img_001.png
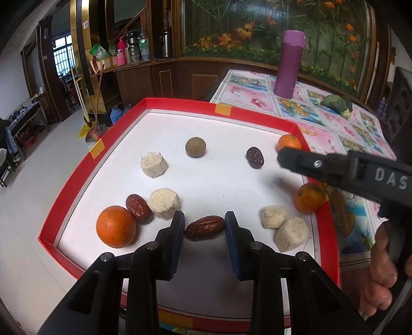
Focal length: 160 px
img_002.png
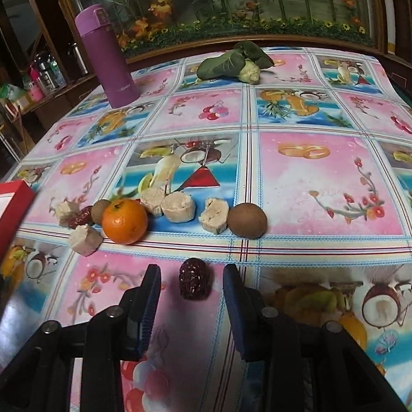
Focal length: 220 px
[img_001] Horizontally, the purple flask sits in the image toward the right.
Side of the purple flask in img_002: left.
